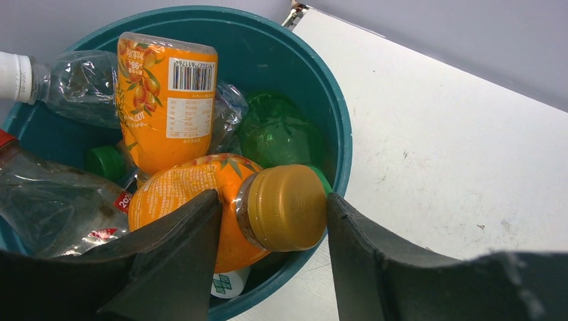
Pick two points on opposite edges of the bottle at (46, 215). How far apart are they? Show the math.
Actual span: about 5.1 cm
Opposite edges: (30, 250), (70, 167)
Span in pixels = sqrt((70 - 30)^2 + (250 - 167)^2) = 92 px
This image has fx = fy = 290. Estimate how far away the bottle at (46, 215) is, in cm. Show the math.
Depth = focal length * actual span / span in pixels = 290 * 5.1 / 92 = 16.1 cm
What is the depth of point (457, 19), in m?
0.490
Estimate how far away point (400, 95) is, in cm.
53.1
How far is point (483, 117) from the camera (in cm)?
51.1
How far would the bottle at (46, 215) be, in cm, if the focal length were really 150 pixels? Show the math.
Depth = focal length * actual span / span in pixels = 150 * 5.1 / 92 = 8.3 cm
